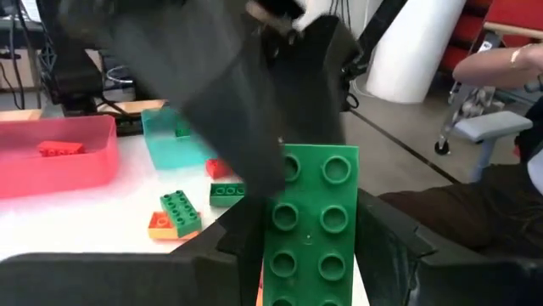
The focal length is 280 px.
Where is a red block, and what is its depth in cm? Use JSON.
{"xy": [49, 148], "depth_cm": 46.1}
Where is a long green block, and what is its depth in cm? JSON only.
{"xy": [311, 213], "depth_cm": 9.1}
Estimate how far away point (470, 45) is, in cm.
242.3
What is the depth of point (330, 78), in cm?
12.8
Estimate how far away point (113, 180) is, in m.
0.451
